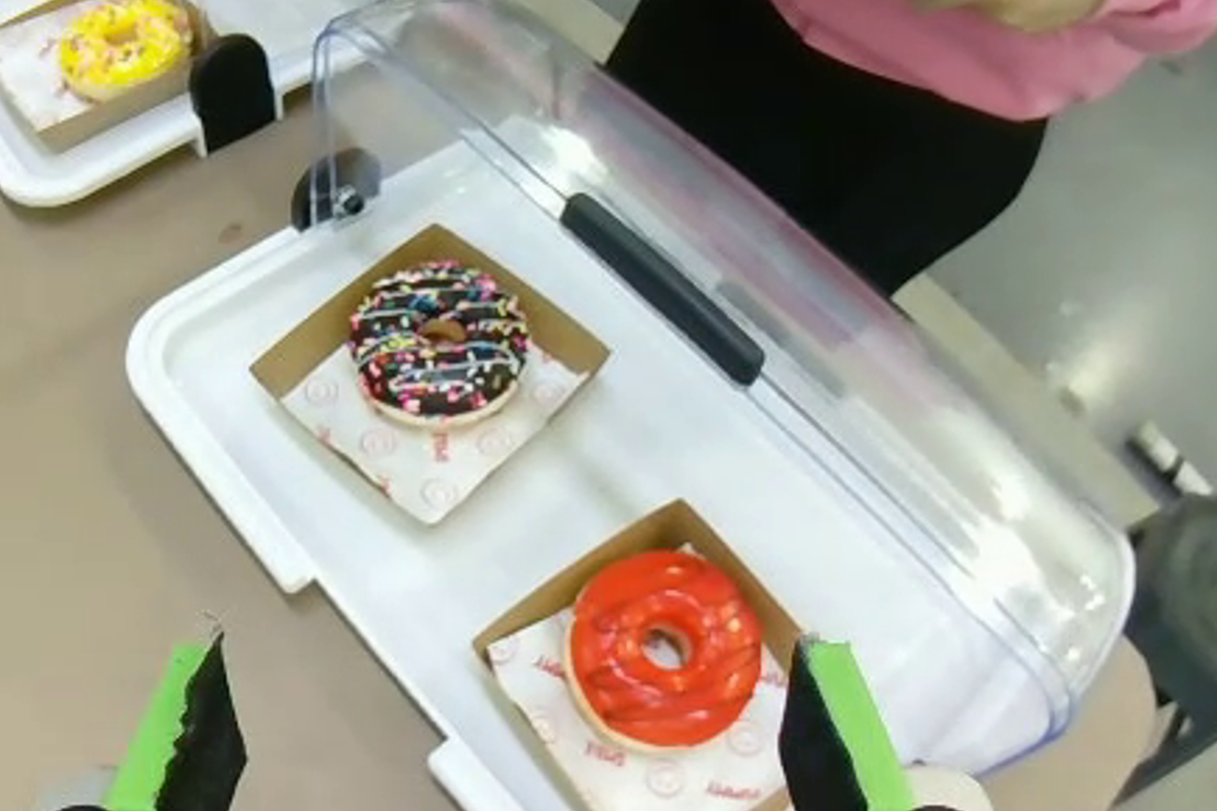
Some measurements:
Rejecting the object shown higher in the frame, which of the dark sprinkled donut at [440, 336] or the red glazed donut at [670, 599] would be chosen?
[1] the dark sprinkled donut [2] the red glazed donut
[2]
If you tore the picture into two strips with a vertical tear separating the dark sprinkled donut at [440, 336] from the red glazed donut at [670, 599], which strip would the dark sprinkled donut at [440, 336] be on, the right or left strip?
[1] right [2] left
[2]
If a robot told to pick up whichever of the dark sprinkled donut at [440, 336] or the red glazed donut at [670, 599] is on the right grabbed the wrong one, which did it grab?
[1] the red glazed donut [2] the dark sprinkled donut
[2]
